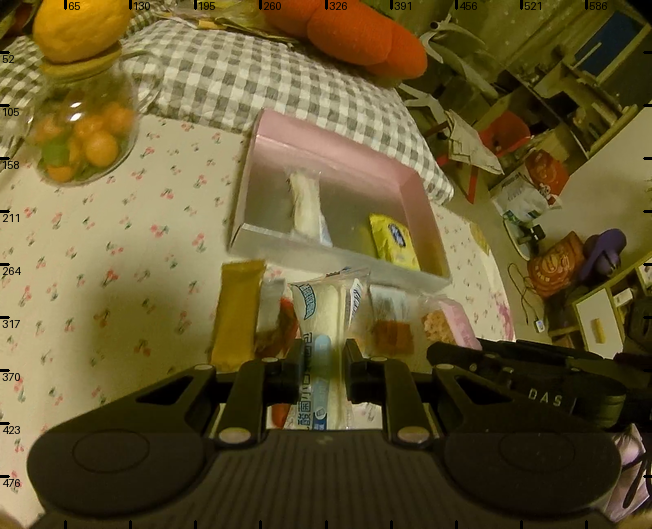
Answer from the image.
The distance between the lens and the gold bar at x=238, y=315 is 23.2 cm.
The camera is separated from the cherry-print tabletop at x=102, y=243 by 21.4 cm.
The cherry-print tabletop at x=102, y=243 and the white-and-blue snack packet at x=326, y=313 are 21.1 cm apart.
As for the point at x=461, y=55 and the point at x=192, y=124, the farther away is the point at x=461, y=55.
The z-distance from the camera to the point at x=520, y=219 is 149.2 cm.
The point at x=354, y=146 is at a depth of 39.1 cm.
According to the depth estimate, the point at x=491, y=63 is 149.3 cm from the camera.
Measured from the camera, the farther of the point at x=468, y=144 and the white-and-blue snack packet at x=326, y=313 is the point at x=468, y=144.
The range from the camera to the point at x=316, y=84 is 37.1 cm.
